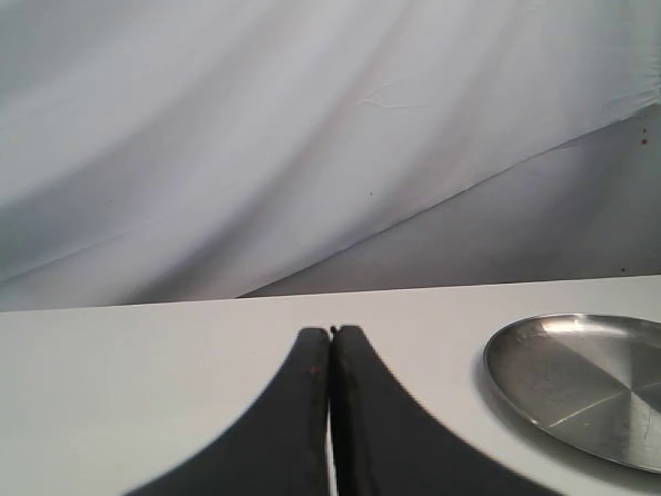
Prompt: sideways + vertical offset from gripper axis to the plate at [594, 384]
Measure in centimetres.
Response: right 19.5 centimetres, down 16.7 centimetres

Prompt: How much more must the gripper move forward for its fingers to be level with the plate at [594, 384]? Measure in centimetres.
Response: 24.1 centimetres

